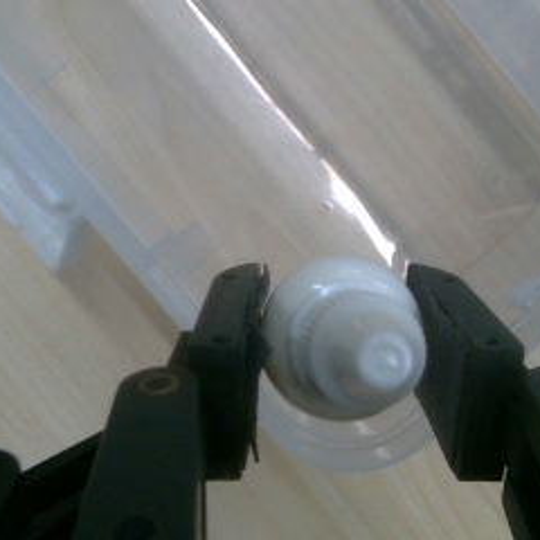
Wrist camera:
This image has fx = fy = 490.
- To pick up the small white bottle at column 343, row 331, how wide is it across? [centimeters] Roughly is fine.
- Roughly 3 centimetres
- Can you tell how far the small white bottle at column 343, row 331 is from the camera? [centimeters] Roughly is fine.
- Roughly 8 centimetres
